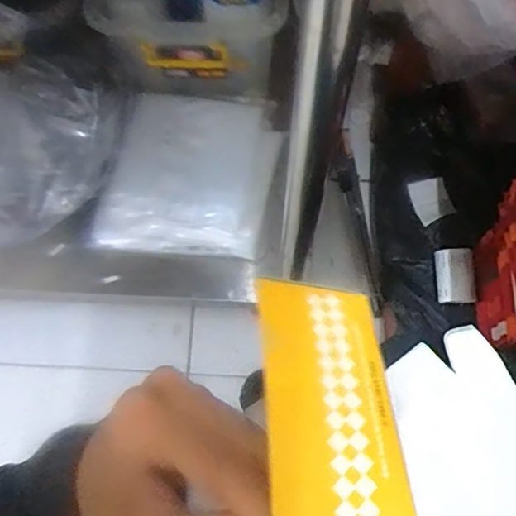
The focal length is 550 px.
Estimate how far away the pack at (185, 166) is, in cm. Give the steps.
Opposite edges: (206, 99), (170, 253)
Real span ≈ 24.3 cm
Span in the image = √((206 − 170)² + (253 − 99)²) = 158 px
Depth = focal length × real span / span in the image = 550 × 24.3 / 158 = 84.6 cm
